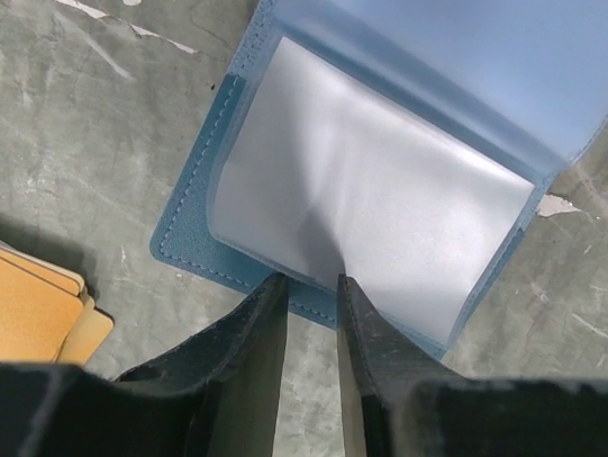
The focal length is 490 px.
1. Report the depth value at the point at (x=406, y=194). (in cm)
14.1
2. How far back is the point at (x=546, y=339) relative to the point at (x=46, y=173), as seen by the camera (cm)?
3.3
3. Tell me the distance from the viewpoint to the point at (x=10, y=200). (in cm)
15.1
4. Tell which is farther away: the point at (x=601, y=267) or the point at (x=214, y=127).
point at (x=601, y=267)
5. how far away is the point at (x=455, y=313) from the camera in this shot
(in cm)
15.4
6. Could you tell me how far apart the point at (x=46, y=173) and the point at (x=406, y=194) really are (cm)?
10.7
